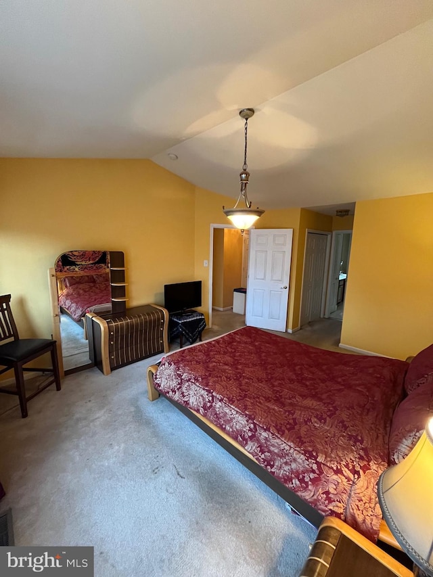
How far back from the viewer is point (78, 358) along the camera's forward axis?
3385mm

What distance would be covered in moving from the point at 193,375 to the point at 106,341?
160cm

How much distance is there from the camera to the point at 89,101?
5.74 ft

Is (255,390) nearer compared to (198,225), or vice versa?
(255,390)

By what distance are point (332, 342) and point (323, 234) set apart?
7.62 ft

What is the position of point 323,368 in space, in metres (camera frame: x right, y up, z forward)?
(0.95, -0.71, 2.26)

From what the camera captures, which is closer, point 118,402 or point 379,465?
point 379,465

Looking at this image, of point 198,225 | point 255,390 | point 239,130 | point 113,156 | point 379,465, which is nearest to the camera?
point 379,465

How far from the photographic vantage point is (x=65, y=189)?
3.12 metres

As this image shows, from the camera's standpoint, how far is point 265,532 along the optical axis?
1.53m

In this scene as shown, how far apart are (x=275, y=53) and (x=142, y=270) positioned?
3155mm

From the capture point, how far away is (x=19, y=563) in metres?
1.32

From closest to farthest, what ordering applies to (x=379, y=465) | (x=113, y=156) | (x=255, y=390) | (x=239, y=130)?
(x=379, y=465) → (x=255, y=390) → (x=239, y=130) → (x=113, y=156)

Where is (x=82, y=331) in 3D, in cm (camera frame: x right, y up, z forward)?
(-179, -57, 343)

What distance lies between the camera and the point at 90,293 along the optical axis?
3434 millimetres

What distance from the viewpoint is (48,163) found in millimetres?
2959

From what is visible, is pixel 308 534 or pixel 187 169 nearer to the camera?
pixel 308 534

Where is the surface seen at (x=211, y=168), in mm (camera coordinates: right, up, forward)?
(-71, 1676, 3576)

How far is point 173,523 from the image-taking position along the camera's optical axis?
5.13 feet

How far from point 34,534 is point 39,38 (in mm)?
2580

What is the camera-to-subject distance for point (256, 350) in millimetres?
2629

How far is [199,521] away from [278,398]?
2.93 ft

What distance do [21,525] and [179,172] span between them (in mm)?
4163
